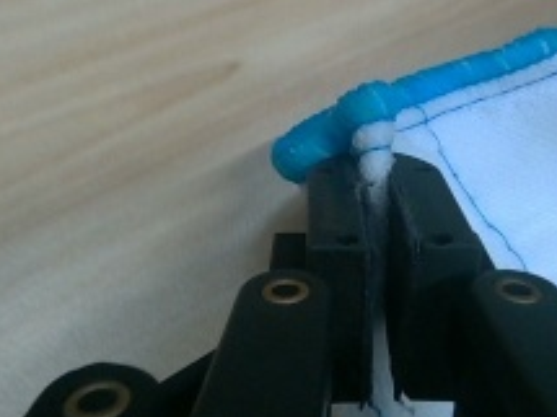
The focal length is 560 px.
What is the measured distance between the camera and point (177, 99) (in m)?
0.144

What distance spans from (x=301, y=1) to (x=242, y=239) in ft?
0.251

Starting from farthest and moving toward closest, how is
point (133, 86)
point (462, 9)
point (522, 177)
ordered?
1. point (462, 9)
2. point (133, 86)
3. point (522, 177)

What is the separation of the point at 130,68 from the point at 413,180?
0.087m

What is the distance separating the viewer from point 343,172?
9.9cm

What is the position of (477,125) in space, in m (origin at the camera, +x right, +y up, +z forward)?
(0.042, 0.017, 0.115)

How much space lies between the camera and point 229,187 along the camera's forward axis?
13.5 centimetres

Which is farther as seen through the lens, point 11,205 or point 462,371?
point 11,205

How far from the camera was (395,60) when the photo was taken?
15.5 cm

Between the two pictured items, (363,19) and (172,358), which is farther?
(363,19)

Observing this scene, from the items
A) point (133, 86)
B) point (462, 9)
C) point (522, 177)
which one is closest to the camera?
point (522, 177)

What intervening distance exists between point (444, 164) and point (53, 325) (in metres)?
0.086

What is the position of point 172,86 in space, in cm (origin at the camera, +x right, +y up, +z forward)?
(-2.7, 3.1, 14.5)

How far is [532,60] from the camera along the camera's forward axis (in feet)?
0.383

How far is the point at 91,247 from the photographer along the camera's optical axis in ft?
0.413

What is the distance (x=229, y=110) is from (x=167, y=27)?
0.105 feet

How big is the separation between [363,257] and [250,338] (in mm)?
21

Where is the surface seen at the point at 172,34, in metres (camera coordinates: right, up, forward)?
(-0.029, 0.047, 0.153)

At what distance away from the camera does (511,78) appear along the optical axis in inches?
4.65

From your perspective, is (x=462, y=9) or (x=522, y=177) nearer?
(x=522, y=177)

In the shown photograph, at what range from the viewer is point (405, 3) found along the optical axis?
16.5cm

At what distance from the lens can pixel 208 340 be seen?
0.119m

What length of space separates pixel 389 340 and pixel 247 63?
0.298 ft
